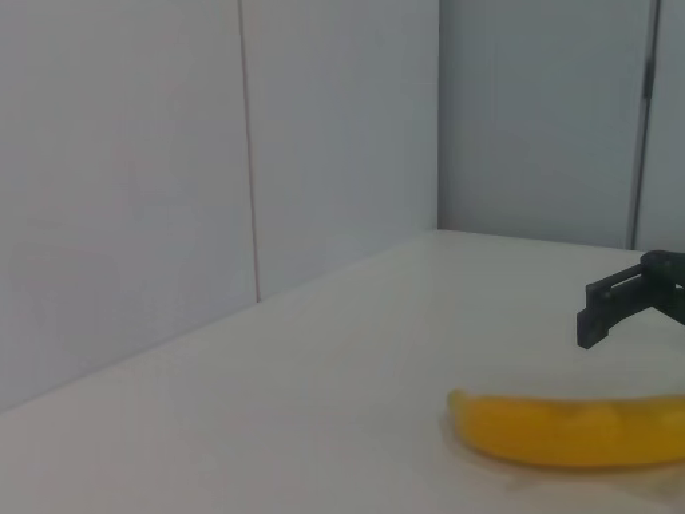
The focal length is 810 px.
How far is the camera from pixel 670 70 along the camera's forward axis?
88.2 centimetres

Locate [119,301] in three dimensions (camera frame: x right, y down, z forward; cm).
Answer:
(-16.5, 3.3, 61.0)

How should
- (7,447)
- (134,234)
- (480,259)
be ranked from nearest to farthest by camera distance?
(7,447) → (134,234) → (480,259)

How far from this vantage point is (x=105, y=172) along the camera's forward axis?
584 millimetres

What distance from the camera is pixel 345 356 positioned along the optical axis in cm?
61.9

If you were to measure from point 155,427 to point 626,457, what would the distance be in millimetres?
281

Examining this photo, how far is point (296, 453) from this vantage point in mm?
475

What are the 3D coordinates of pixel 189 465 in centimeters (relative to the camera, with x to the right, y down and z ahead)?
(-8.7, 11.9, 46.6)

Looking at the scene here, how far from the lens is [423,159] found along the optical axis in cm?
99.2

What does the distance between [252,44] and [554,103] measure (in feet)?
1.343

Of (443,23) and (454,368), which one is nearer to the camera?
(454,368)

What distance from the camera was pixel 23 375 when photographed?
54.9 cm

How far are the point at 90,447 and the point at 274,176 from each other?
33.0 cm

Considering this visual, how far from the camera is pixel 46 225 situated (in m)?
0.549

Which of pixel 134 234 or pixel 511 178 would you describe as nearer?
pixel 134 234

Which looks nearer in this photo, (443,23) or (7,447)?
(7,447)

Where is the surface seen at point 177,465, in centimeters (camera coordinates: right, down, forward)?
(-9.4, 11.9, 46.6)

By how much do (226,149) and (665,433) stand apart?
410 mm

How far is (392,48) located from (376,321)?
0.350m

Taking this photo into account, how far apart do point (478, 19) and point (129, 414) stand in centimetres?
65.7

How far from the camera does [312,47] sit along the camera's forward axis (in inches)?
30.42

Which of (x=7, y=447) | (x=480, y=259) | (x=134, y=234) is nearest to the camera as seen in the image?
(x=7, y=447)

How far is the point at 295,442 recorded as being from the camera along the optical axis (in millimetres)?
488
